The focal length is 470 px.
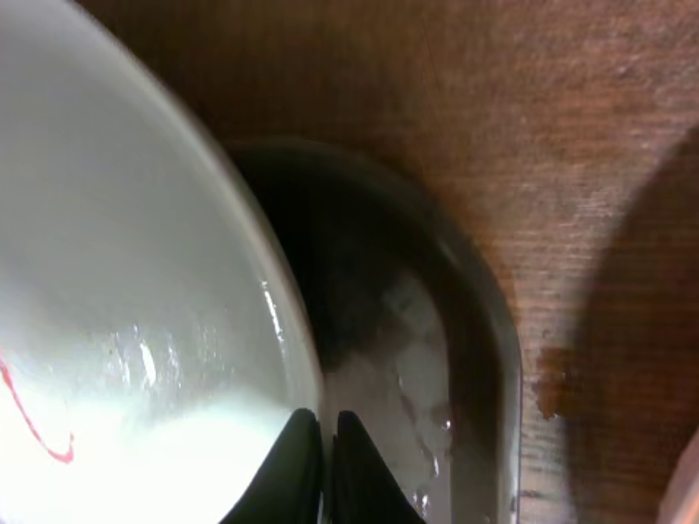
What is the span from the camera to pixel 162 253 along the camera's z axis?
110 millimetres

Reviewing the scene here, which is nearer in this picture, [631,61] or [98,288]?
[631,61]

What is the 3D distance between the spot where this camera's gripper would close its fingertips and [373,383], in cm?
2.4

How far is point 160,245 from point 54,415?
6.5 centimetres

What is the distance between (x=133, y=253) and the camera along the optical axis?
11.2 centimetres

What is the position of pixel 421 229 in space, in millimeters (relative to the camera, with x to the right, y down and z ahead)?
(16, -7, 104)

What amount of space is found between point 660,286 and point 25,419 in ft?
0.546

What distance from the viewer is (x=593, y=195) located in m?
0.096

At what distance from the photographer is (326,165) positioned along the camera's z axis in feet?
0.350

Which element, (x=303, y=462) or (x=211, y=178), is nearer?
(x=303, y=462)

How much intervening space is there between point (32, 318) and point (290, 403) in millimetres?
76

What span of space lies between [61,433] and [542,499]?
12.9 cm

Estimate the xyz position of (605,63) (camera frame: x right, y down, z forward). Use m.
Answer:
(0.048, -0.038, 0.091)

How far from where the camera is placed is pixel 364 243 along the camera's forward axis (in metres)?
0.108

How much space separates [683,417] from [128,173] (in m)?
0.132

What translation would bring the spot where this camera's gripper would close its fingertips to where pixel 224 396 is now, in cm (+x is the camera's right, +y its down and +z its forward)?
(-2.5, -0.1, 2.0)

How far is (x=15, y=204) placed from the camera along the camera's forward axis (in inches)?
4.57

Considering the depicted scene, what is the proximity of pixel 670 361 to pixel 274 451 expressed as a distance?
0.084 metres

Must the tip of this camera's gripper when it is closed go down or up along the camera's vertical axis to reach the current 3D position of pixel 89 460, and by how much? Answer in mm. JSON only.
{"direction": "down", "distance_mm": 22}

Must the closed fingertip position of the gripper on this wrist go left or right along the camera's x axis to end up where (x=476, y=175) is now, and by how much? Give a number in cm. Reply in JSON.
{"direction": "right", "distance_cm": 3.2}

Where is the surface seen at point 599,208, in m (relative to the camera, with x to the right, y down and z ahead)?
(0.050, -0.011, 0.097)

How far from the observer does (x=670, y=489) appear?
0.343 ft

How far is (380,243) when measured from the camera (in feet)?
0.352

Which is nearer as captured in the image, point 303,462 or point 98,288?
point 303,462

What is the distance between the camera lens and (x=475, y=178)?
0.329ft
